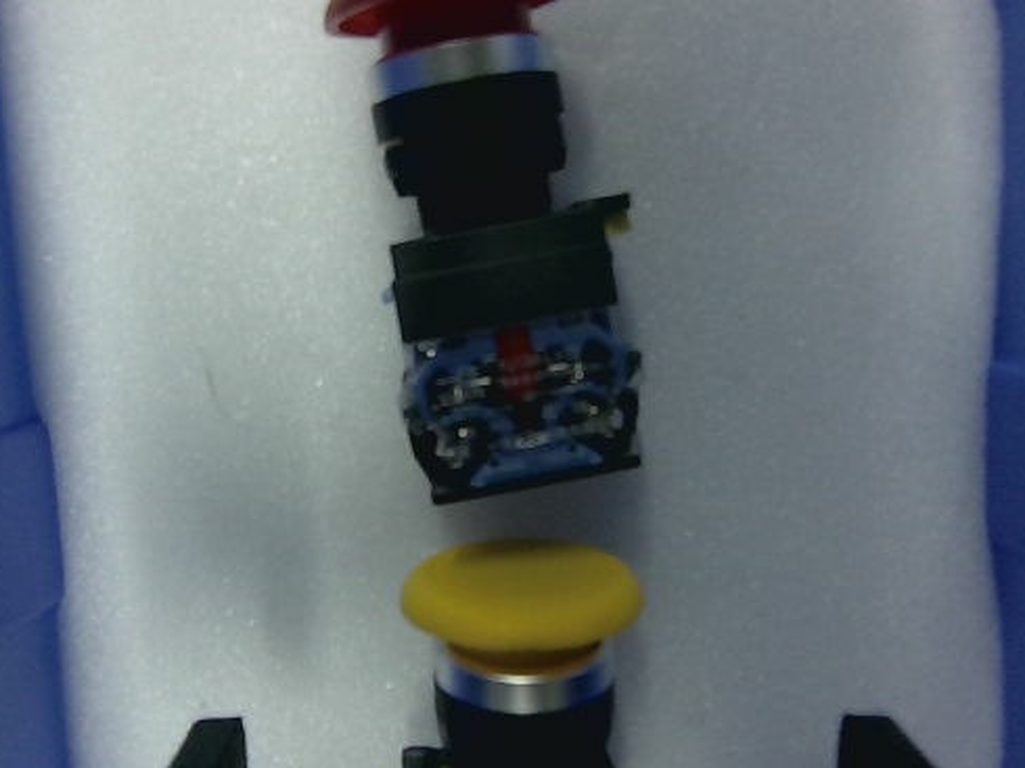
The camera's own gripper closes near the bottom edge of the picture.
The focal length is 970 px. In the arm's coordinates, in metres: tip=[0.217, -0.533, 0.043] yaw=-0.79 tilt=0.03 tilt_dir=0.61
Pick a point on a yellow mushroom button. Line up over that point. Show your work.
Yellow mushroom button: pixel (524, 605)
Spot straight below the gripper: (551, 736)
Offset right in the image ≈ -0.004 m
Offset up in the image ≈ 0.024 m
Image right, in the arm's axes = (cos(yaw), sin(yaw)) = (cos(-0.79), sin(-0.79)) = (0.704, -0.710)
Image up, in the arm's axes = (-sin(yaw), cos(yaw)) = (0.710, 0.704)
Move = offset right × image right + offset up × image up = -0.004 × (0.704, -0.710) + 0.024 × (0.710, 0.704) = (0.014, 0.020) m
New position = tip + move = (0.217, -0.533) + (0.014, 0.020) = (0.231, -0.513) m
Distance to move = √(0.014² + 0.020²) = 0.024 m
Lined up before moving (within 0.02 m)? 0.024 ≥ 0.02, so no
